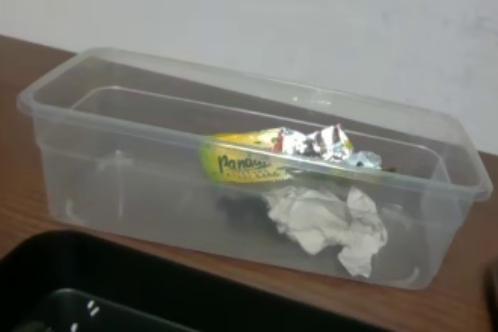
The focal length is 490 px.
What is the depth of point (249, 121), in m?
0.429
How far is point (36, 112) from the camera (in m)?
0.308
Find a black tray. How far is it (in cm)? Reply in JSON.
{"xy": [172, 308], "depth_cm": 29.7}
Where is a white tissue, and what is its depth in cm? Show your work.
Location: (323, 222)
Opposite edges: (272, 192), (382, 245)
Size in pixels = √((382 - 272)² + (245 - 192)²) = 122 px
Actual size ≈ 8.6 cm
Distance = focal length · actual size / size in pixels = 490 · 8.6 / 122 = 34.5 cm
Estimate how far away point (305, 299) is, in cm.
34.1
